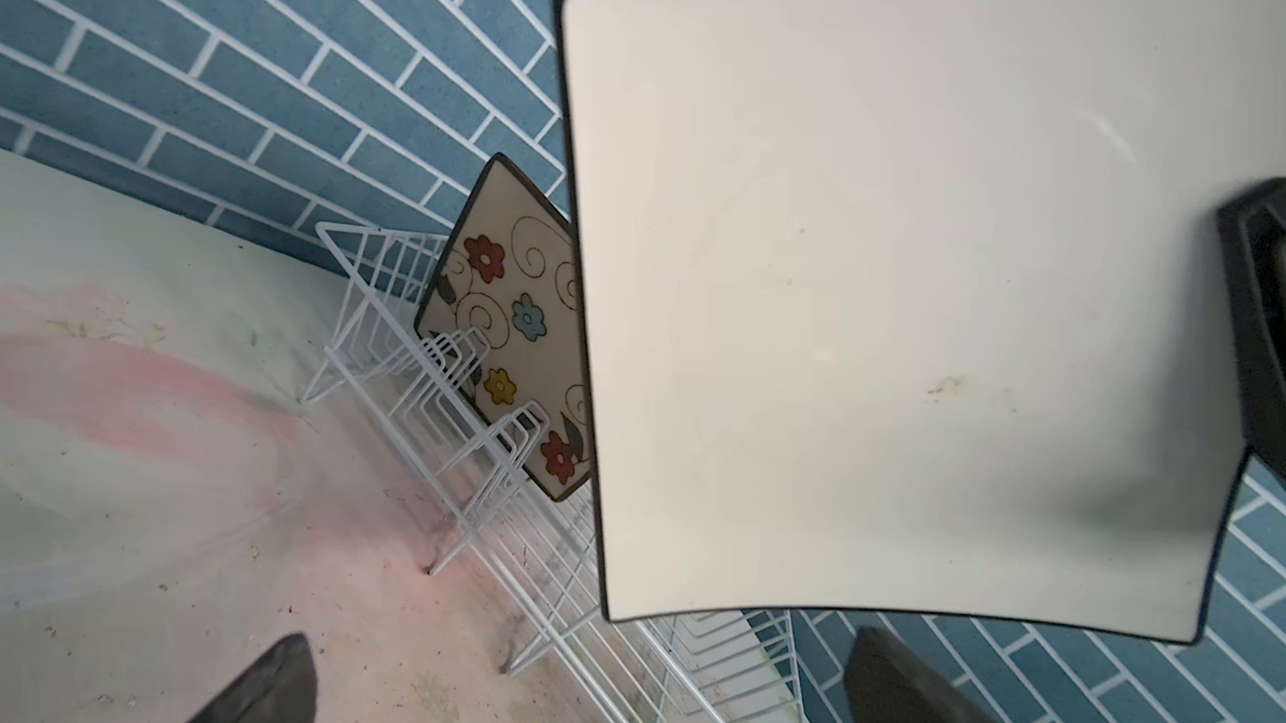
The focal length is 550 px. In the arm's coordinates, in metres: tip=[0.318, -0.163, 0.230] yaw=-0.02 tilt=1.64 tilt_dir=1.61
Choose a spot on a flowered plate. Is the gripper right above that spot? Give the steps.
Flowered plate: pixel (503, 333)
Where the gripper would land: below the picture
Error right in the picture: about 0.019 m
Error up in the picture: about 0.378 m
Picture right, in the arm's axes = (cos(yaw), sin(yaw)) = (cos(-0.02), sin(-0.02)) = (1.000, -0.020)
Picture up, in the arm's axes = (-sin(yaw), cos(yaw)) = (0.020, 1.000)
Move = error right * picture right + error up * picture up = 0.019 * (1.000, -0.020) + 0.378 * (0.020, 1.000) = (0.027, 0.378) m
Target = tip + move = (0.318, -0.163) + (0.027, 0.378) = (0.345, 0.215) m
Distance to move = sqrt(0.027^2 + 0.378^2) = 0.379 m
Lined up (within 0.02 m)? 0.379 >= 0.02, so no
